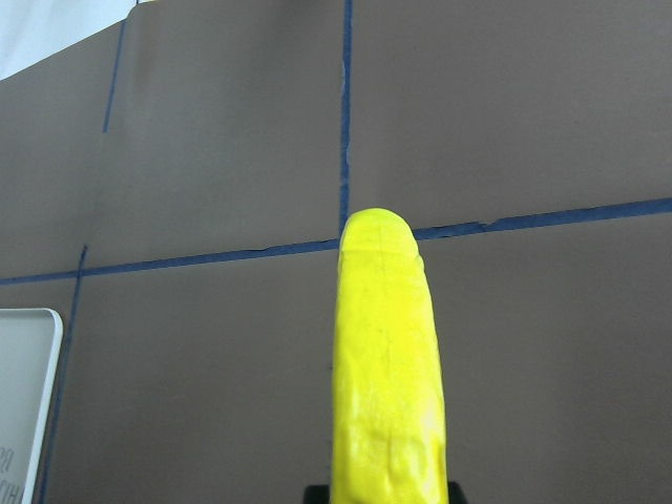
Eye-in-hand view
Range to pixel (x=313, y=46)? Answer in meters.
Looks like 0.532 meters.
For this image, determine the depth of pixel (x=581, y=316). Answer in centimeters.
I'd estimate 33.9 centimeters.
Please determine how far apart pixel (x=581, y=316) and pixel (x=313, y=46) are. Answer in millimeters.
Close to 386 millimeters.
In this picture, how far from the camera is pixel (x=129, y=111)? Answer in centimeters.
Roughly 68.2 centimeters from the viewpoint.
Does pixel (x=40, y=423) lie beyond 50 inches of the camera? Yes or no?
No
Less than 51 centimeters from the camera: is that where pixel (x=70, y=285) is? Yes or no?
No
